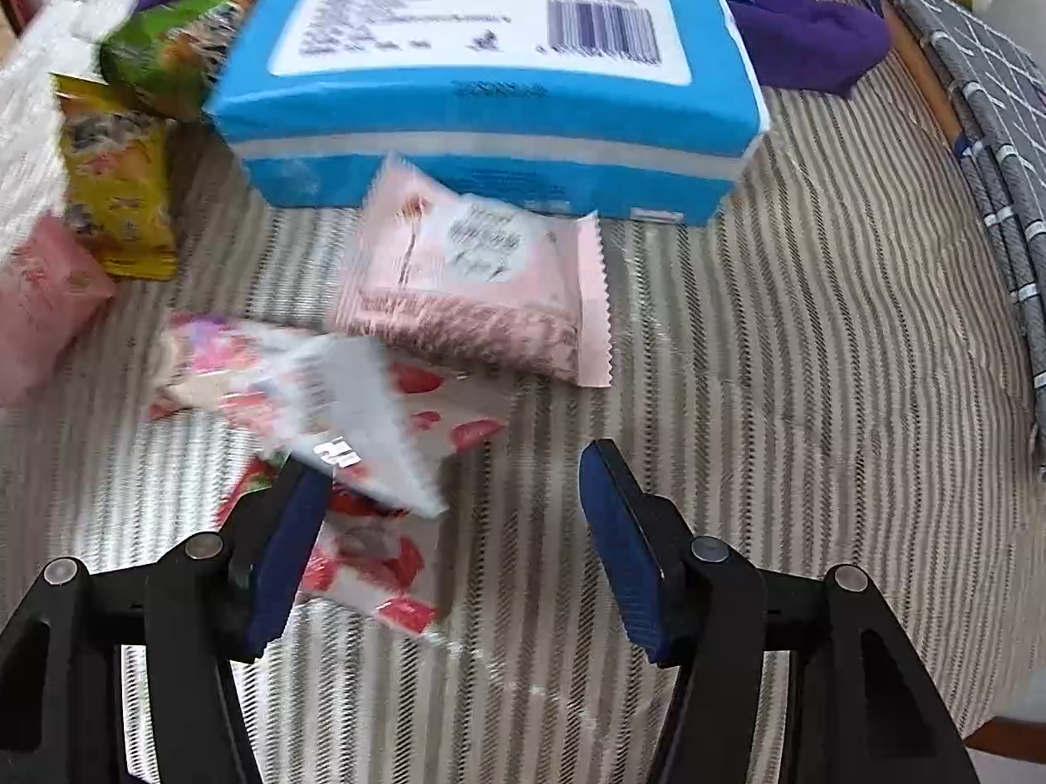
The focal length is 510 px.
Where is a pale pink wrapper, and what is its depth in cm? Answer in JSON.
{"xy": [470, 283], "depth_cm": 13.9}
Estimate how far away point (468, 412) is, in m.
0.129
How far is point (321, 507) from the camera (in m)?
0.102
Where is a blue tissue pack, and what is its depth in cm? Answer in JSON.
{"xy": [487, 67], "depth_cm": 11.7}
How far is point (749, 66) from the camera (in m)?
0.116
